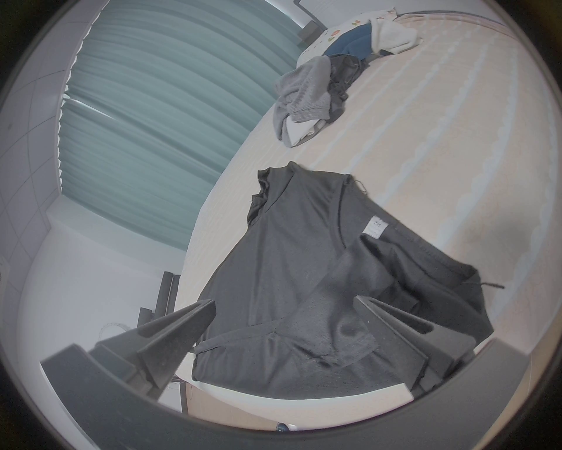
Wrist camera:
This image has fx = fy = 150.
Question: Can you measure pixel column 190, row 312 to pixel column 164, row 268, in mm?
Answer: 2746 millimeters

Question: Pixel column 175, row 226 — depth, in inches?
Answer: 79.8 inches

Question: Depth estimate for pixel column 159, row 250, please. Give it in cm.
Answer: 210.6 centimeters

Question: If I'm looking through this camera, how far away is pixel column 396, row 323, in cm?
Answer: 5.1 centimeters

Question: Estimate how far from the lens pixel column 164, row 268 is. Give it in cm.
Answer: 202.4 centimeters

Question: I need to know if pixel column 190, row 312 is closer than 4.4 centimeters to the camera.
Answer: no

